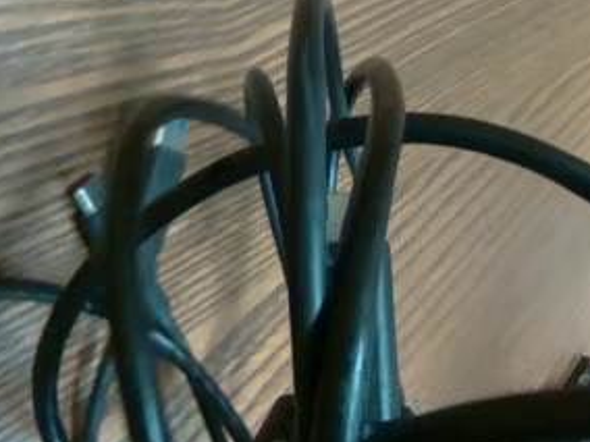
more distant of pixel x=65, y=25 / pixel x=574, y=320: pixel x=574, y=320
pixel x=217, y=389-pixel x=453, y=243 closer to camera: pixel x=217, y=389
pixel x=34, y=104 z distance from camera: 15.2 cm
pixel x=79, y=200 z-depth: 16.1 cm
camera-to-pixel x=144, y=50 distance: 16.9 cm
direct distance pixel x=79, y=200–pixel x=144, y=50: 4.0 cm
